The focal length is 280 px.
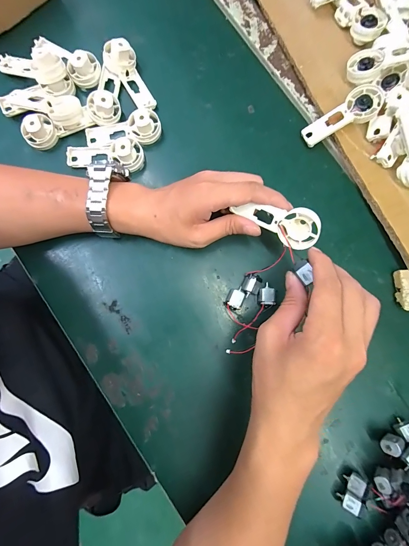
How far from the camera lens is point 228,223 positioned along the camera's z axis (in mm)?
289

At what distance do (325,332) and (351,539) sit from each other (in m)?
0.288

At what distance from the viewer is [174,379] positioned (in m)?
0.333

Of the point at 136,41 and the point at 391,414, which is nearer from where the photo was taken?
the point at 391,414

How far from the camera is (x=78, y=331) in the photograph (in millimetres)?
337

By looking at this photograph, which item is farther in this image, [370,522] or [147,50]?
[147,50]

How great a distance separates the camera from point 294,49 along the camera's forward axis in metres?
0.368

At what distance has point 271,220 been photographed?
0.280 m

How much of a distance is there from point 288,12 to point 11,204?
42.3cm

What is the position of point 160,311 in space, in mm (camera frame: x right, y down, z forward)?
(-54, 47, 342)

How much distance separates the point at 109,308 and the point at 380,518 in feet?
1.256

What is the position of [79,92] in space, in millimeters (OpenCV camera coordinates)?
(-166, -240, 374)

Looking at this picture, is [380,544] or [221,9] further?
[221,9]

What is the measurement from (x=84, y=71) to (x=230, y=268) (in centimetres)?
30.3

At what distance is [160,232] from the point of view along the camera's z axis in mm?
298

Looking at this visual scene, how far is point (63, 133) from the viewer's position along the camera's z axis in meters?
0.354

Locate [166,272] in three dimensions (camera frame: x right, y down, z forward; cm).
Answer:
(-4.6, 0.0, 34.3)

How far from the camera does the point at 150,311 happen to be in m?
0.341

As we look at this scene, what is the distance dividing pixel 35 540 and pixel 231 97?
1.572 feet

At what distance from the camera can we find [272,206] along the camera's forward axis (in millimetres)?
274

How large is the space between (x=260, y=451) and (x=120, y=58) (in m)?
0.447
